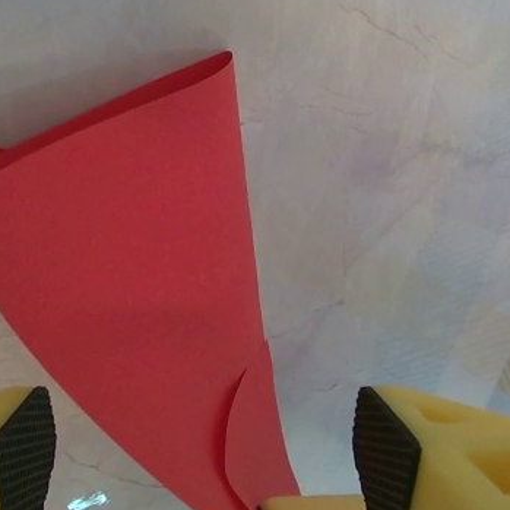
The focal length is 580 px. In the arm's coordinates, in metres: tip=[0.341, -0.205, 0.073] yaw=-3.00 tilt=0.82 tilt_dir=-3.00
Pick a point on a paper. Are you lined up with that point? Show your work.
Paper: pixel (122, 284)
Where the gripper would land, going straight down: (30, 291)
Offset right in the image ≈ 0.024 m
Offset up in the image ≈ -0.009 m
Image right, in the arm's axes = (cos(yaw), sin(yaw)) = (cos(-3.00), sin(-3.00)) = (-0.990, -0.141)
Image up, in the arm's axes = (-sin(yaw), cos(yaw)) = (0.141, -0.990)
Move = offset right · image right + offset up · image up = 0.024 · (-0.990, -0.141) + (-0.009) · (0.141, -0.990) = (-0.025, 0.006) m
Target = tip + move = (0.341, -0.205) + (-0.025, 0.006) = (0.316, -0.199) m
Length of the move = √((-0.025)² + 0.006²) = 0.026 m
Lined up (within 0.02 m)? 0.026 ≥ 0.02, so no
